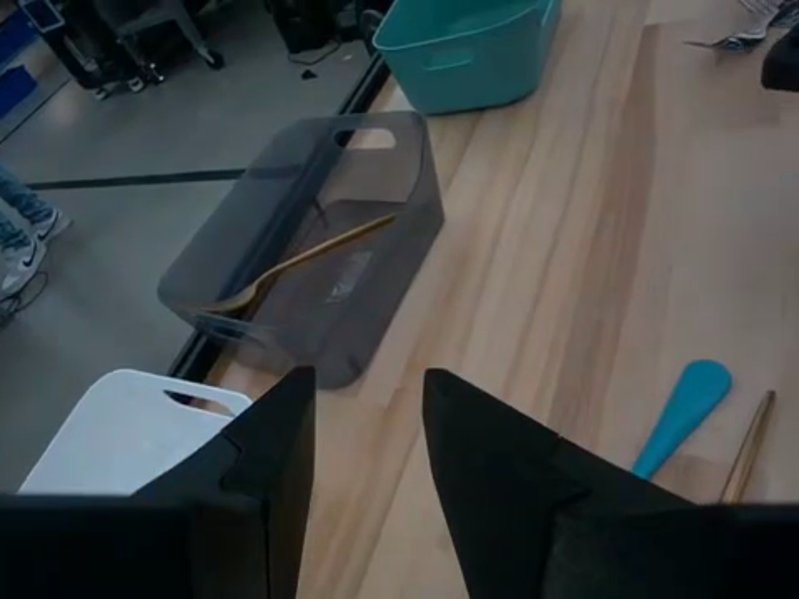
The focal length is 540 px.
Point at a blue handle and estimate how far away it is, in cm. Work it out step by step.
Pixel: (704, 380)
Endpoints: (641, 452), (721, 364)
Size in pixels = √((721 - 641)² + (452 - 364)²) = 119 px
Actual size ≈ 6.0 cm
Depth = focal length × actual size / size in pixels = 540 × 6.0 / 119 = 27.2 cm
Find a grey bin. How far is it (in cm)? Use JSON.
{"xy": [338, 173], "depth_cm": 48.1}
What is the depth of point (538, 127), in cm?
43.8
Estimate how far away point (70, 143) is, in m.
3.664
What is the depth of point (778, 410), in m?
0.244
